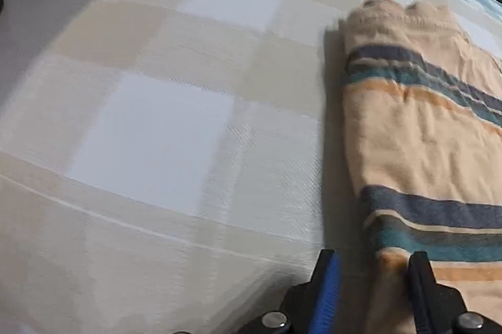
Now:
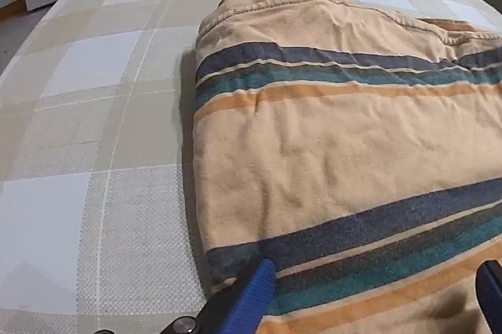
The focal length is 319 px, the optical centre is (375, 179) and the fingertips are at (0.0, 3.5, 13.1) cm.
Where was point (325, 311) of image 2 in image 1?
[436, 266]
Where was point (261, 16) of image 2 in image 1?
[412, 29]
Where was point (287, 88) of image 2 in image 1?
[428, 94]
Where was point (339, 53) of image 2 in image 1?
[459, 81]
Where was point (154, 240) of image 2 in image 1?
[291, 174]
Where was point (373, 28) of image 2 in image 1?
[484, 69]
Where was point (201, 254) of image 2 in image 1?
[350, 193]
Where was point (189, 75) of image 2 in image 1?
[333, 51]
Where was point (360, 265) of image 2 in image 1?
[462, 241]
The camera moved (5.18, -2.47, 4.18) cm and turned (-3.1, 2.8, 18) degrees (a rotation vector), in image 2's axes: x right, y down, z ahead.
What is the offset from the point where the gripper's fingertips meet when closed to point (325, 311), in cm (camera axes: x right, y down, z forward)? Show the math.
In image 1: (436, 266)
Lens distortion: small
With the camera's turn undone = (436, 266) rotated by (3.1, -2.8, -18) degrees = (440, 227)
Parallax in x = 440 − 325 = 115 px
Pixels from centre = 440 − 375 = 65 px
Depth = (focal length × move right − pixels from centre × move ahead) / parallax = (319 × 5.18 − 65 × 4.18) / 115 = (1652.42 − 271.7) / 115 = 1380.72 / 115 = 12.0 cm
Right of the camera ≈ -2.0 cm
Down from the camera ≈ 5.3 cm
From the fingertips = (right, down, depth) − fingertips = (-2.0, 5.3, 12.0) − (0.0, 3.5, 13.1) = (-2.0, 1.8, -1.1) cm
Between the fingers? maybe
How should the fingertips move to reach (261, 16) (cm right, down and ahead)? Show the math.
In image 1: (412, 29)
Lens distortion: too large to triangulate
Depth ≈ 18.1 cm
Right of the camera ≈ -7.5 cm
Down from the camera ≈ -10.8 cm
From the fingertips = (right, down, depth) − fingertips = (-7.5, -10.8, 18.1) − (0.0, 3.5, 13.1) = (-7.5, -14.3, 5.0) cm
Between the fingers? no
